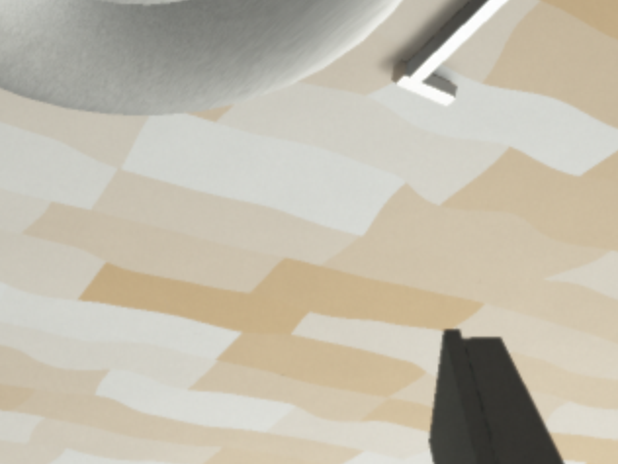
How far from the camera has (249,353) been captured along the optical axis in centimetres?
43.9

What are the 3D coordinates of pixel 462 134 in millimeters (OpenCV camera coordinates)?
(47, -30, 336)

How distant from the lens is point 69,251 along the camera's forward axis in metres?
0.369

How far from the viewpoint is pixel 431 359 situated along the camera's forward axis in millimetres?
456

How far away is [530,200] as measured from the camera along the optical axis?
1.208 ft

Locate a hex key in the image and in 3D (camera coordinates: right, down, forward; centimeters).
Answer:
(454, 36), at (3.9, -5.2, 29.2)

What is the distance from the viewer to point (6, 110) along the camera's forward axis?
0.308 metres

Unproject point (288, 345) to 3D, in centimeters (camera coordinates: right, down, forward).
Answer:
(-0.9, 4.6, 43.6)

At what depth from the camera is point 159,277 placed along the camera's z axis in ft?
1.268

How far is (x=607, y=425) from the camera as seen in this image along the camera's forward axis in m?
0.526

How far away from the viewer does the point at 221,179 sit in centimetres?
34.3
